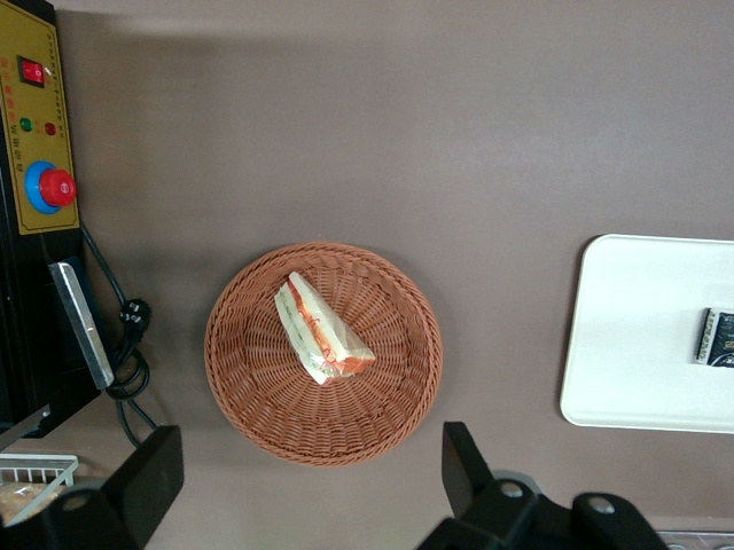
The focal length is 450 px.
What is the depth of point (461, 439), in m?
0.130
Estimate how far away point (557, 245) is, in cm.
57.1
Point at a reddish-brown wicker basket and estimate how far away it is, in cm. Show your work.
Pixel: (348, 421)
Endpoints: (205, 354), (442, 354)
Size in the image = 442 - 205 = 237 px
Real size ≈ 29.0 cm
Distance = focal length · real size / size in the image = 450 · 29.0 / 237 = 55.1 cm
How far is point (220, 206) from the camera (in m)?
0.563
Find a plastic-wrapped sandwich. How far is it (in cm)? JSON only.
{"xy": [333, 352], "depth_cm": 47.2}
